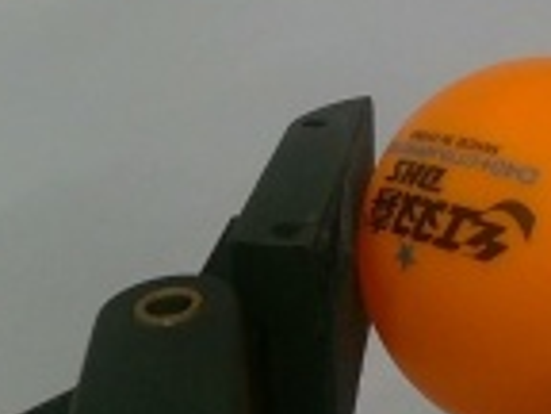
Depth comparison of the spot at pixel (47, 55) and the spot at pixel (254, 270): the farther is the spot at pixel (47, 55).
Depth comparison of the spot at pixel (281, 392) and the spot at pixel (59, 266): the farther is the spot at pixel (59, 266).
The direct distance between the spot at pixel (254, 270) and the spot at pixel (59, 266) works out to 11.5 cm.
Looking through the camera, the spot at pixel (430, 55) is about 20.9 cm away.
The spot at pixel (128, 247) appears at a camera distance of 18.8 cm.
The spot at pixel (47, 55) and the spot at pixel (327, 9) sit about 6.8 cm from each other.
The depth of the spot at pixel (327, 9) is 21.5 cm.
